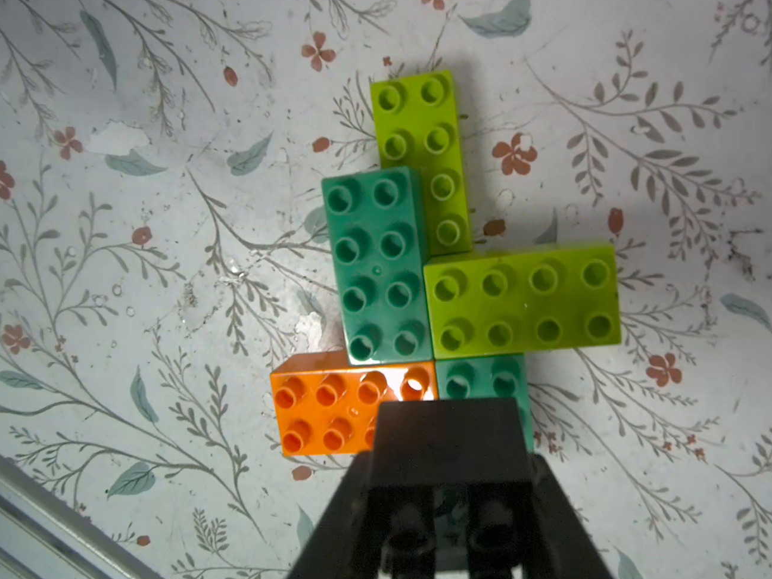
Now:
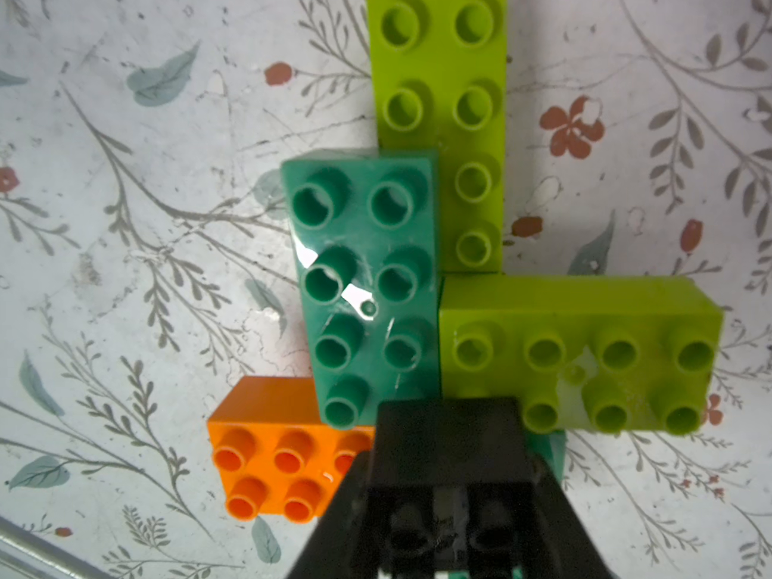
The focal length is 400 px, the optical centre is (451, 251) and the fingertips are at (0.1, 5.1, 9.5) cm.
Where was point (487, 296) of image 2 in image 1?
[456, 258]
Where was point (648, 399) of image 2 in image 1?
[572, 319]
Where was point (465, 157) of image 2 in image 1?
[436, 171]
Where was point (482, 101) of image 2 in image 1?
[442, 135]
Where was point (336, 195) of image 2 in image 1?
[353, 193]
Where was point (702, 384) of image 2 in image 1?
[610, 299]
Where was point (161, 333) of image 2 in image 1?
[235, 342]
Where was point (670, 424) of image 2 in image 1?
[592, 331]
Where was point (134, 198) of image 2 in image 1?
[225, 239]
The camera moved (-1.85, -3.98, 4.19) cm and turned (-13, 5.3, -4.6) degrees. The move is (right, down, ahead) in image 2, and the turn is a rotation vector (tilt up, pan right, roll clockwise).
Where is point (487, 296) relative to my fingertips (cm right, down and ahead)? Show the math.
Same point in image 1: (456, 258)
Lens distortion: small
Corrected for the turn = (456, 258) rotated by (13, -5.3, 4.6) degrees = (422, 165)
Parallax in y = 165 - 296 = -131 px
Pixels from centre = 165 - 251 = -86 px
Depth = (focal length × move down - pixels from centre × move ahead) / parallax = (400 × (-3.98) - (-86) × 4.19) / (-131) = (-1592 - (-360.34)) / (-131) = -1231.66 / (-131) = 9.4 cm
Right of the camera = (x - centre x) × depth / focal length = (487 - 451) × 9.4 / 400 = 0.8 cm
Down from the camera = (y - centre y) × depth / focal length = (296 - 251) × 9.4 / 400 = 1.1 cm
Offset = (right, down, depth) - fingertips = (0.8, 1.1, 9.4) - (0.1, 5.1, 9.5) = (0.7, -4.0, -0.1) cm
Would closing now pinch that exact spot? no
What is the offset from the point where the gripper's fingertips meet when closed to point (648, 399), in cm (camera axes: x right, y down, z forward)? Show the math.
Same point in image 1: (572, 319)
Lens distortion: small
Corrected for the turn = (572, 319) rotated by (13, -5.3, 4.6) degrees = (529, 235)
Parallax in y = 235 - 399 = -164 px
Pixels from centre = 235 - 251 = -16 px
Depth = (focal length × move down - pixels from centre × move ahead) / parallax = (400 × (-3.98) - (-16) × 4.19) / (-164) = (-1592 - (-67.04)) / (-164) = -1524.96 / (-164) = 9.3 cm
Right of the camera ≈ 4.6 cm
Down from the camera ≈ 3.2 cm
Offset = (right, down, depth) - fingertips = (4.6, 3.2, 9.3) - (0.1, 5.1, 9.5) = (4.5, -1.9, -0.2) cm
Would closing now pinch that exact spot? maybe
